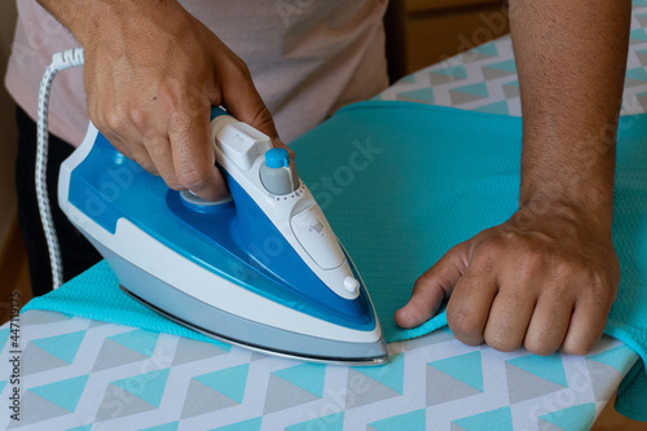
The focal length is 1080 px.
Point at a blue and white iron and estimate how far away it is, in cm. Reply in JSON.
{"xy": [227, 249], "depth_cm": 77.3}
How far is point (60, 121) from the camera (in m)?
1.037
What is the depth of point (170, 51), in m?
0.762
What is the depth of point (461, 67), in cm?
114.4
